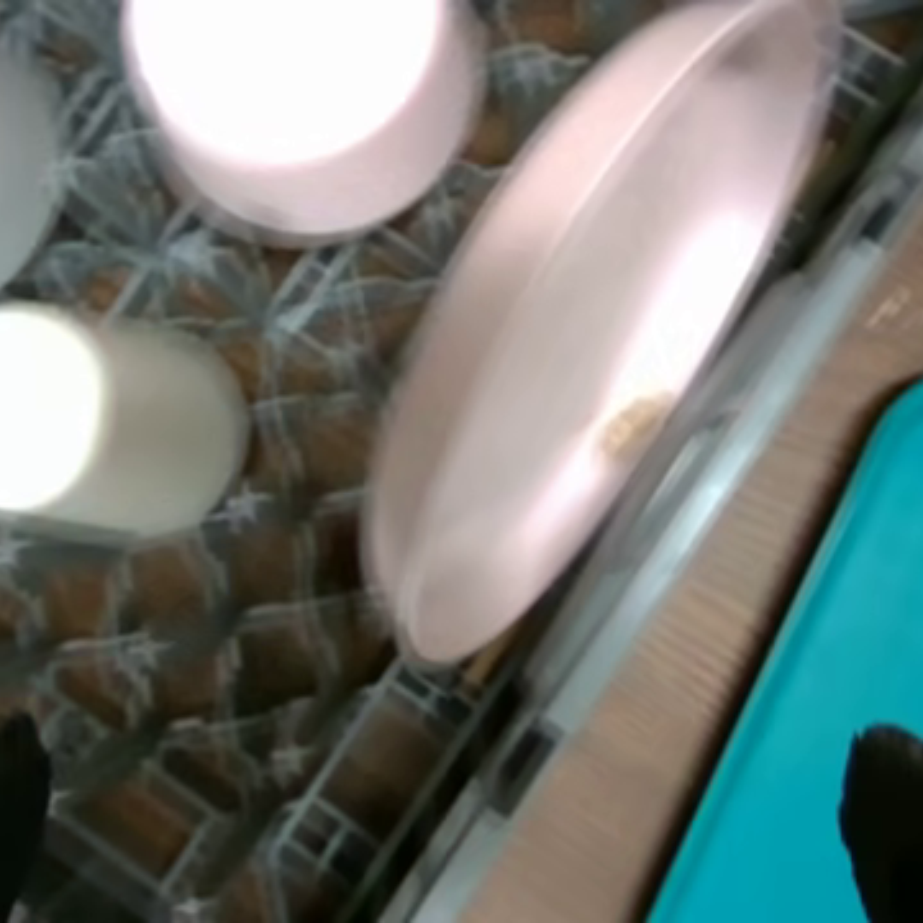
What's the depth to the white cup @ (73, 419)?
22.0 cm
Does the hand's line of travel pass the white cup @ (73, 419) at a distance of 5 cm or less? Write 1 for yes and 0 for no.
0
